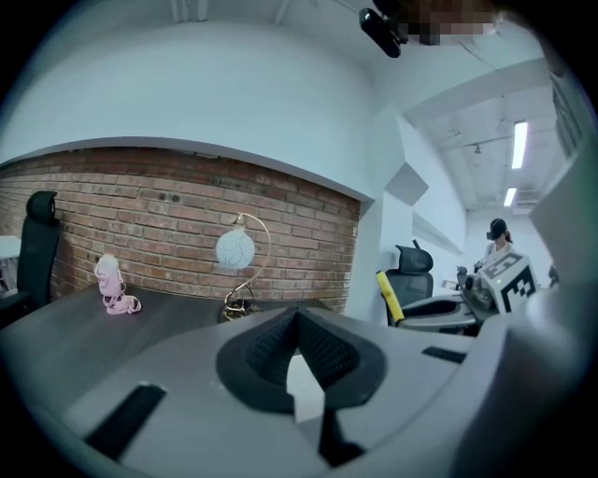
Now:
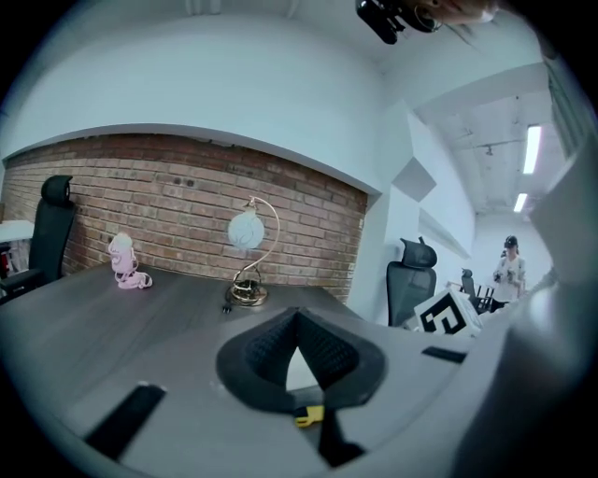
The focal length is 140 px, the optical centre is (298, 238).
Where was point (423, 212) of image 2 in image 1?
[416, 215]
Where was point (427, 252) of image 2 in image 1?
[423, 256]
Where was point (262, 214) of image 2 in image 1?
[252, 228]
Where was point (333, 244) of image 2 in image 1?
[327, 254]
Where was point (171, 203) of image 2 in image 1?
[156, 220]
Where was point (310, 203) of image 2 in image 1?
[302, 214]
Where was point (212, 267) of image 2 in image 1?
[203, 286]
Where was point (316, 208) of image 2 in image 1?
[308, 219]
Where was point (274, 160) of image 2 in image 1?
[262, 171]
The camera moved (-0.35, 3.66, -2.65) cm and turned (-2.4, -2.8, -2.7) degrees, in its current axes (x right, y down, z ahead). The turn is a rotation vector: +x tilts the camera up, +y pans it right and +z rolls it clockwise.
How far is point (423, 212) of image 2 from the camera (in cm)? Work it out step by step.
In image 1: (416, 215)
Lens distortion: too large to triangulate
Estimated depth ≈ 101.3 cm
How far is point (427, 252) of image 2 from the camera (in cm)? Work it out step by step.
In image 1: (423, 256)
Lens distortion: too large to triangulate
Estimated depth ≈ 69.7 cm
